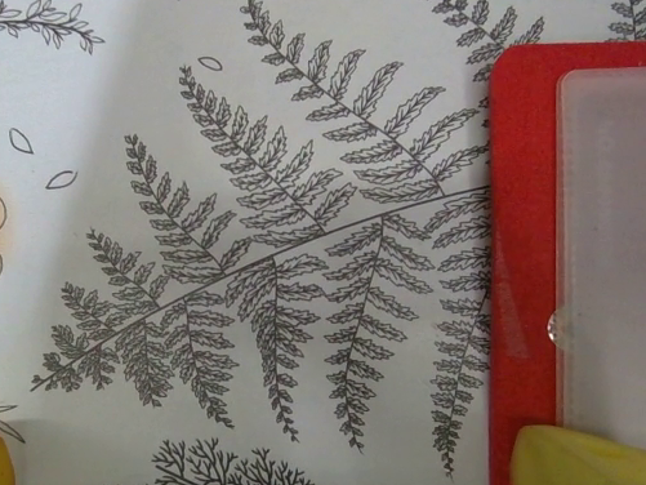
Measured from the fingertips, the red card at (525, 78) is 0.09 metres away.
